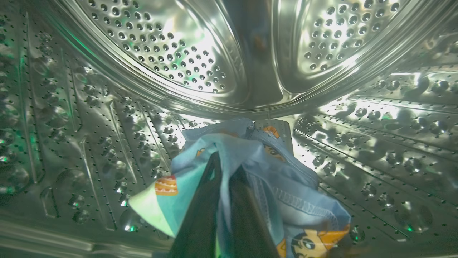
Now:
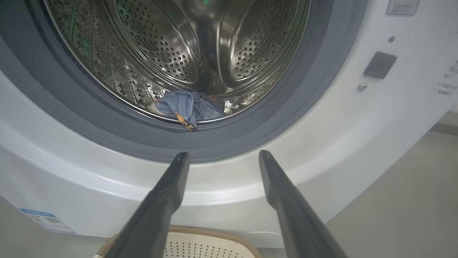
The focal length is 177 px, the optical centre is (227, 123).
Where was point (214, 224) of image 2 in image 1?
out of view
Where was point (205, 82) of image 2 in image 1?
[250, 90]
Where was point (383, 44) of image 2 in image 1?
out of view
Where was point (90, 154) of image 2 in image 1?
out of view
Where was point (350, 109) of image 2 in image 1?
out of view
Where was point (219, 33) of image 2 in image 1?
out of view
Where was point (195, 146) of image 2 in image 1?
out of view
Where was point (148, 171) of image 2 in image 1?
out of view
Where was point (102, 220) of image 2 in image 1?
out of view
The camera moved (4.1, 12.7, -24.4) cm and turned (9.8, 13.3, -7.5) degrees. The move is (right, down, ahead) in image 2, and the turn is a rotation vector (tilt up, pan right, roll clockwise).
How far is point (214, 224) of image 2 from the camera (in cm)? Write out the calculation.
Same point in image 1: out of view, so can't triangulate
Estimated depth ≈ 31.9 cm
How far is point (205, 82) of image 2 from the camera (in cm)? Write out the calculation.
Same point in image 1: (250, 90)
Lens distortion: small
Corrected for the turn = (250, 90) rotated by (-9.8, -13.3, 7.5) degrees = (211, 121)
Disparity in y = 121 − 82 = 39 px
Pixels from centre = 121 − 123 = -2 px
Depth = (focal length × move down − pixels from centre × move ahead) ÷ disparity = (177 × 12.7 − (-2) × (-24.4)) ÷ 39 = (2247.9 − 48.8) ÷ 39 = 2199.1 ÷ 39 = 56.4 cm
